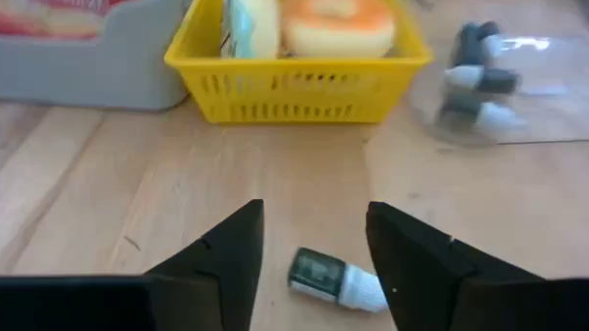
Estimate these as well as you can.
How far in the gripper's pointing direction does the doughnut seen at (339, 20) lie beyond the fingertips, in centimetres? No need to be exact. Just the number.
12
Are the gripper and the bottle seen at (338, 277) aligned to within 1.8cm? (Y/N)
N
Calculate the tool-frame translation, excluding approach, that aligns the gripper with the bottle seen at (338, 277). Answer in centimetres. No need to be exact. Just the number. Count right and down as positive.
1, 4
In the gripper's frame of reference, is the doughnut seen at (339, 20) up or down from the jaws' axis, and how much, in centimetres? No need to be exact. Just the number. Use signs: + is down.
-7
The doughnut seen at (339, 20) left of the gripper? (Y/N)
N
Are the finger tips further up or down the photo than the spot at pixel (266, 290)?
up
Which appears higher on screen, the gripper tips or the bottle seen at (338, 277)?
the gripper tips
